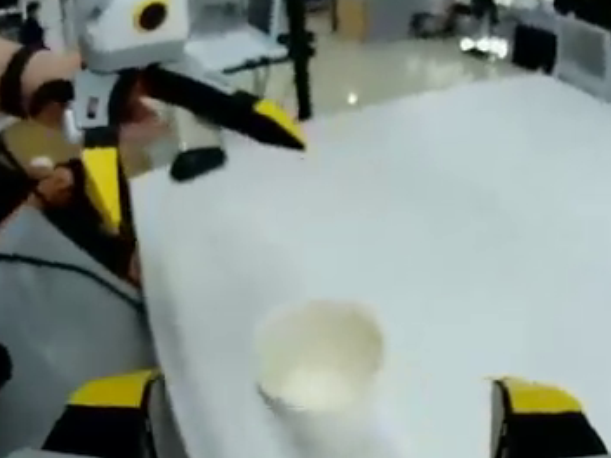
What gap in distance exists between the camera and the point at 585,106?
28.78 inches

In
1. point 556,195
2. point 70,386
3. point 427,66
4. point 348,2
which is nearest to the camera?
point 70,386

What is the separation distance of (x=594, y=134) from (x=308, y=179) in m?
0.636

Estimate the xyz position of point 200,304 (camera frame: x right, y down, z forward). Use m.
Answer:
(-0.108, 0.078, 0.363)

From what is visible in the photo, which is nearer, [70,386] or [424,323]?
[70,386]

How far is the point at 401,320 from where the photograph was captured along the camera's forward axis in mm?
323

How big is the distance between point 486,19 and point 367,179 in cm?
506.3

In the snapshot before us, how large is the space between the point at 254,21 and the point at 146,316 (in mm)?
634

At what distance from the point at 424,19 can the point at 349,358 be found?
215.29 inches

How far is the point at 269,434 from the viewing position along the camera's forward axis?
0.250 m

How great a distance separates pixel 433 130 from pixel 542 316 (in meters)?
0.426

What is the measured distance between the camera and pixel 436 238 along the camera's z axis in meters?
0.405

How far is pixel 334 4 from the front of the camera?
4580 mm

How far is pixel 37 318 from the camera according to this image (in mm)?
231

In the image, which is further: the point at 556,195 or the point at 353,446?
the point at 556,195

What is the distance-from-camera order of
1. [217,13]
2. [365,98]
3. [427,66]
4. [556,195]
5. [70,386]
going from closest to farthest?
[70,386]
[556,195]
[365,98]
[427,66]
[217,13]

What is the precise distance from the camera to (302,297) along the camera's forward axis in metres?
0.358

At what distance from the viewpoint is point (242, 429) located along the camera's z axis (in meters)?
0.255

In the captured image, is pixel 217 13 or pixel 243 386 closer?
pixel 243 386

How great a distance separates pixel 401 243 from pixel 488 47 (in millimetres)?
5006

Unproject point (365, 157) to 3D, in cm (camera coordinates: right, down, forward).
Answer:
(9.4, -11.4, 56.9)

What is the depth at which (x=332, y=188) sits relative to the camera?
1.657 feet

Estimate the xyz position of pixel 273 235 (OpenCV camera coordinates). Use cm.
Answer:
(-3.8, 0.7, 43.8)
